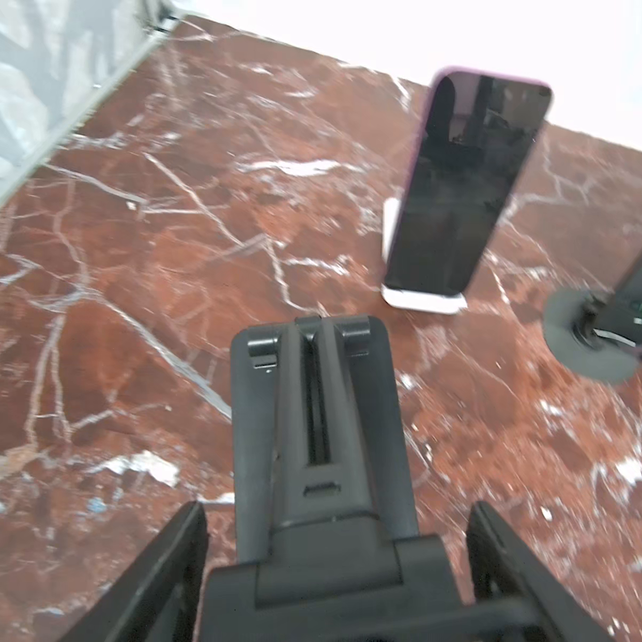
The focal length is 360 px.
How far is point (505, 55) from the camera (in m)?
0.433
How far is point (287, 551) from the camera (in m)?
0.064
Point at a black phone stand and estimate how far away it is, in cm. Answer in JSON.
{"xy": [336, 573], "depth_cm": 6.1}
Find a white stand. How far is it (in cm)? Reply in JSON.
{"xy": [407, 299], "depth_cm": 29.7}
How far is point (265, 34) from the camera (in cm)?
49.1
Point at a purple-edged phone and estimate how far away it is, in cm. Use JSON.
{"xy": [486, 112], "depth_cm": 20.4}
